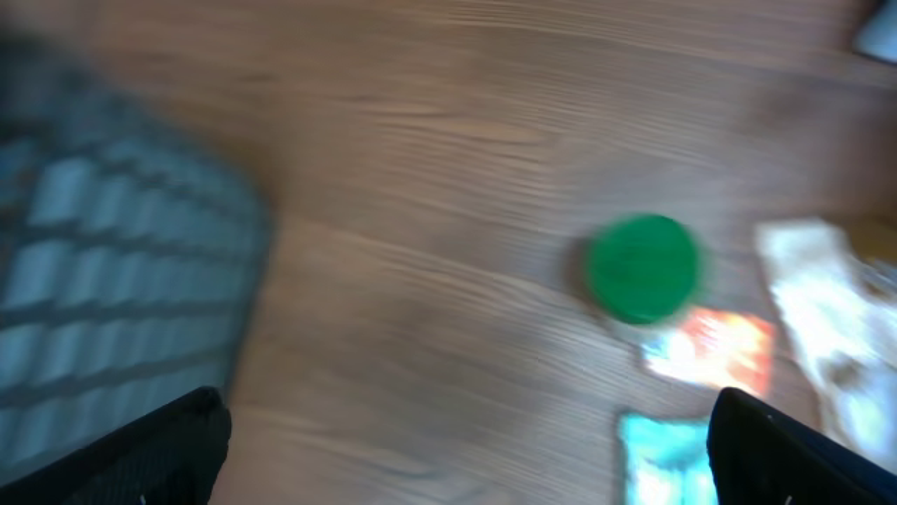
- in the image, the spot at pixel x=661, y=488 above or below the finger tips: below
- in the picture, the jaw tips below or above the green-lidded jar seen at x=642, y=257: below
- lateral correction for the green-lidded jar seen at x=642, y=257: right
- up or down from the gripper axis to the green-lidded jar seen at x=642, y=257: down
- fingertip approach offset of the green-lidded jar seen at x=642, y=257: 171 millimetres
